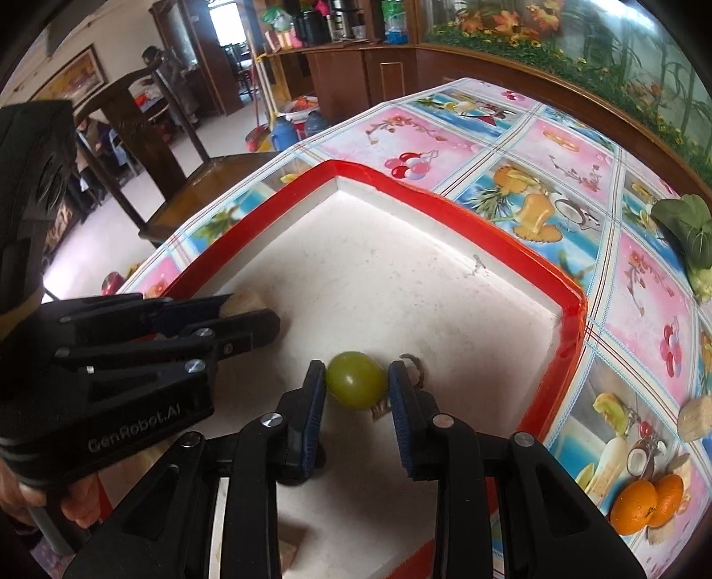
Q: What distance separates point x=201, y=431 from point x=449, y=287 in inches?
A: 6.5 inches
Q: Depth-wise, the green grape near x=356, y=385 or point x=485, y=221: which comes first?
A: the green grape near x=356, y=385
Q: Checking: how far is the green grape near x=356, y=385 from point x=366, y=306 in inches?
A: 2.1 inches
Q: distance camera point x=449, y=287
(Unit: inches)
A: 5.9 inches
Q: Assess if point x=354, y=504 is at a larger distance from the camera than point x=335, y=279.
A: no
Q: In the actual world, point x=491, y=407 is how far from point x=354, y=504 in inches?
A: 3.1 inches
